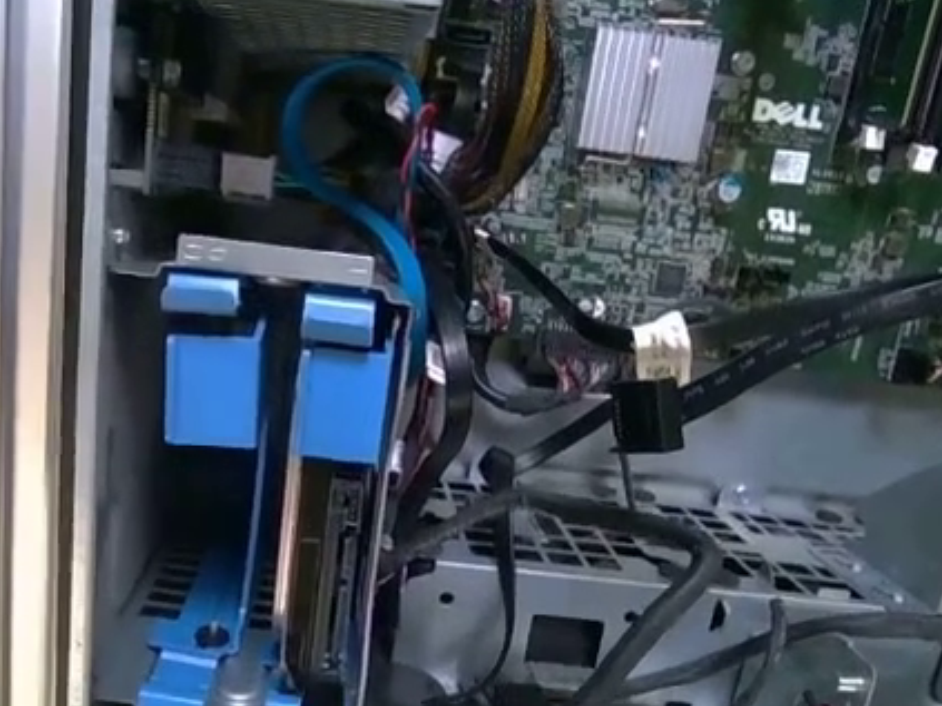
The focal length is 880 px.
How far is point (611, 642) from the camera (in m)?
0.288
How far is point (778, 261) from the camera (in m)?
0.329
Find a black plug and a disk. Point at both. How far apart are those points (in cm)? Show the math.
Black plug: pixel (651, 419), depth ≈ 16.3 cm
Disk: pixel (332, 571), depth ≈ 22.3 cm
Difference across the image ≈ 7.0 cm
Depth difference = 22.3 − 16.3 = 6.0 cm
Total distance = √(difference across the image² + depth difference²) = √(7.0² + 6.0²) = 9.2 cm
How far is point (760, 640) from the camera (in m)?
0.265
